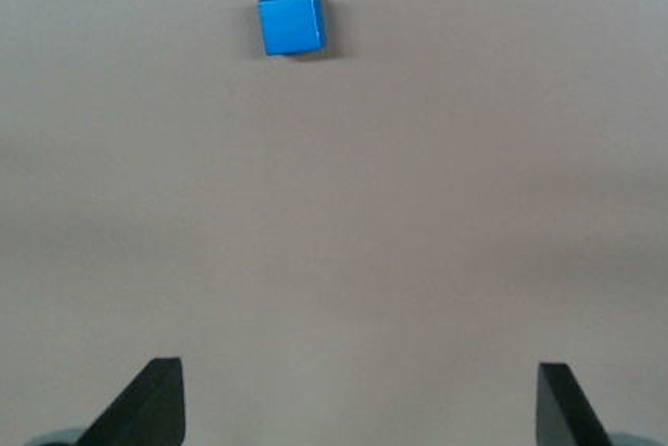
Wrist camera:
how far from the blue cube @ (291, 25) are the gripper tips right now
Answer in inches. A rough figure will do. 16
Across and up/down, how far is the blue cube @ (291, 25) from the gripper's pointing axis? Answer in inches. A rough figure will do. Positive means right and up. [-3, 5]
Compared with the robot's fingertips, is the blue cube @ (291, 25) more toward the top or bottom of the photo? top
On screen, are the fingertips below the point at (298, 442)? no
